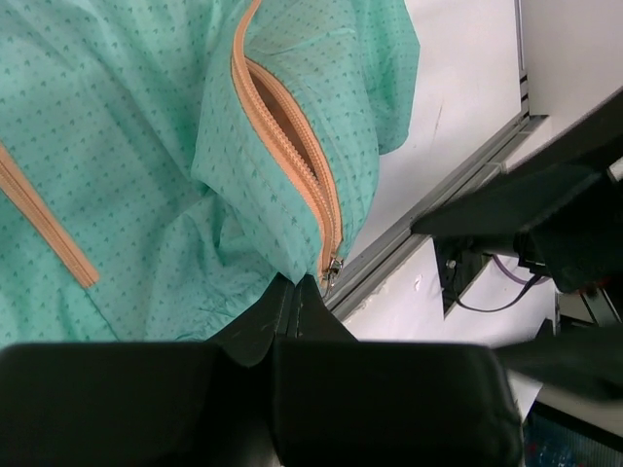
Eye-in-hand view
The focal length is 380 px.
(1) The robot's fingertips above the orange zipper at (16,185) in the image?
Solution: no
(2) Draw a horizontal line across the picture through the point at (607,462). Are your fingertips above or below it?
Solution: above
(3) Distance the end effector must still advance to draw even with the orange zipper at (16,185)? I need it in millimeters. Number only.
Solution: 48
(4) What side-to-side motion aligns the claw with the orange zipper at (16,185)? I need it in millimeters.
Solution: left by 132
